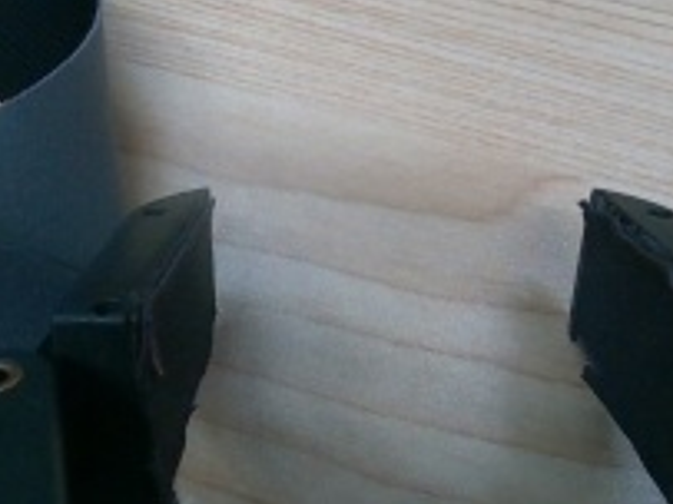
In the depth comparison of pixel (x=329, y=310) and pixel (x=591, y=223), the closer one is pixel (x=591, y=223).
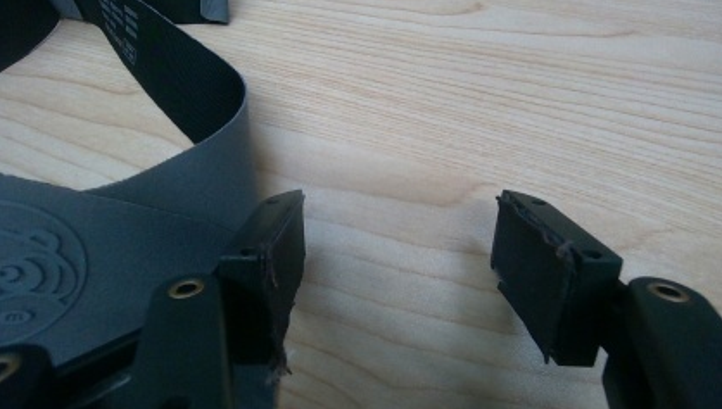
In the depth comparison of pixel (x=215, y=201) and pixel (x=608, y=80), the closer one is pixel (x=215, y=201).
